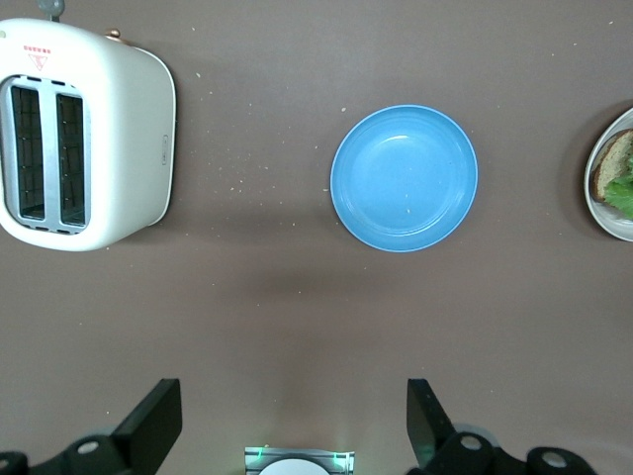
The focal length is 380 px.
Input: how wide would u say the blue plate is
Output: 19.8 cm.
Input: what is distance of the toaster to the camera
Output: 35.8 cm.
Input: The blue plate — depth?
Output: 53.4 cm.
